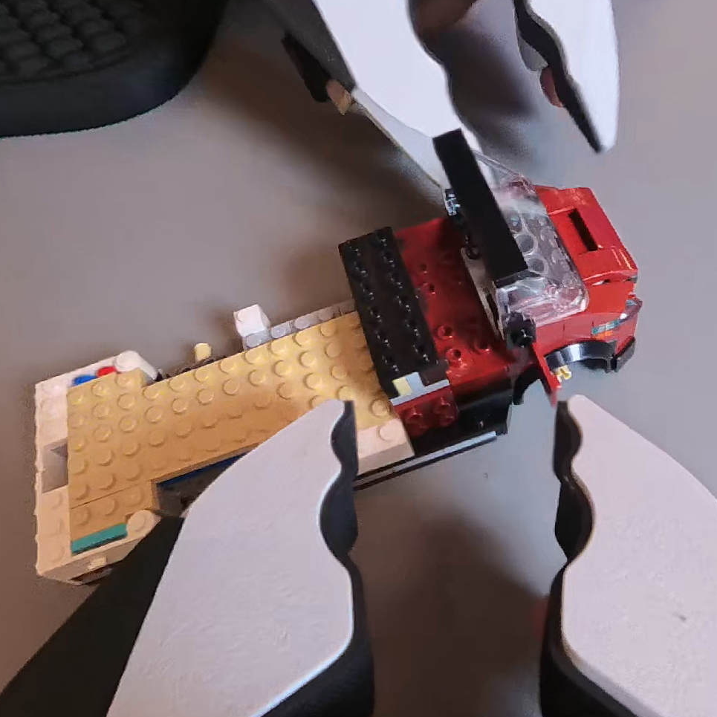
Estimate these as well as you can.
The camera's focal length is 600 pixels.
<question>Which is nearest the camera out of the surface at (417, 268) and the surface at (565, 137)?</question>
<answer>The surface at (417, 268)</answer>
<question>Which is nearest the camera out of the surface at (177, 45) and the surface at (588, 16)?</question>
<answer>The surface at (588, 16)</answer>
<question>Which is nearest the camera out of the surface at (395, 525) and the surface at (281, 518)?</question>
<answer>The surface at (281, 518)</answer>
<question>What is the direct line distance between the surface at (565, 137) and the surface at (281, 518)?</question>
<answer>Roughly 19.6cm</answer>
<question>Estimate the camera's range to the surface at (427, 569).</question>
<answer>Roughly 15.9cm</answer>
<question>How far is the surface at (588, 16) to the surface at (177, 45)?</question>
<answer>Roughly 19.6cm</answer>
